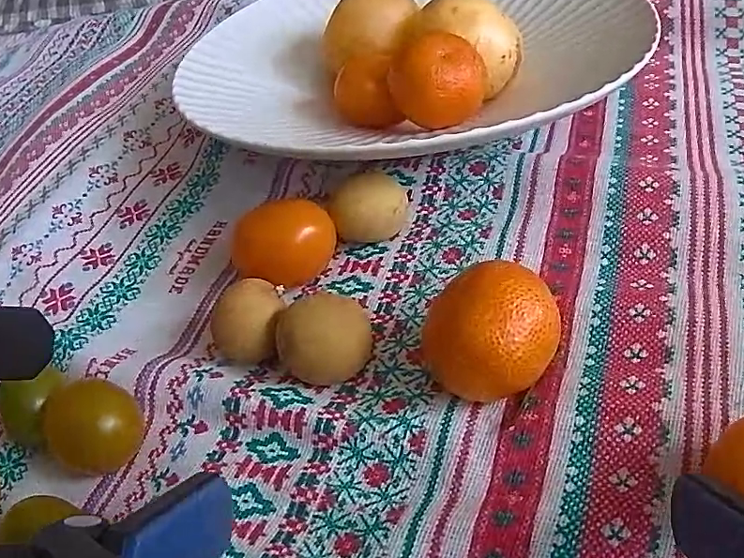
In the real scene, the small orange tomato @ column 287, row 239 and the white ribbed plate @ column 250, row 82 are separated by 12 cm, point to point.
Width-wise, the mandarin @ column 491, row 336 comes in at 3 cm.
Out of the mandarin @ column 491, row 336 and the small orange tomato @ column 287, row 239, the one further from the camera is the small orange tomato.
